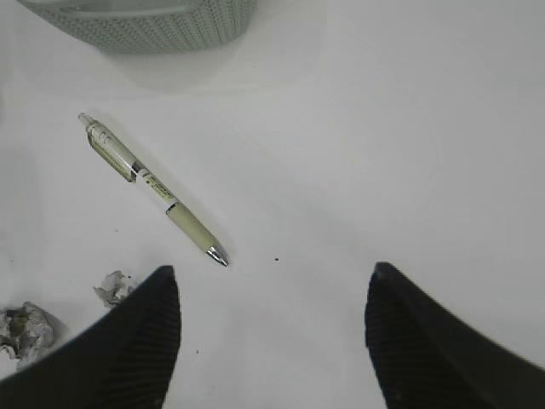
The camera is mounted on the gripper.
Query: How big is the sideways gap from the hand to the cream pen at (x=152, y=190), and which way? Tell me briefly.
Result: 7.7cm to the left, more or less.
Query: Give the fingertip-relative position of the basket at (x=146, y=25), gripper frame. Reply in plain English.
Result: 6.8cm to the left, 5.8cm up and 16.1cm forward, relative to the hand.
Query: How far to go forward till I'm level with the cream pen at (x=152, y=190)? Answer in a sentence.
Result: It's 16.0cm.
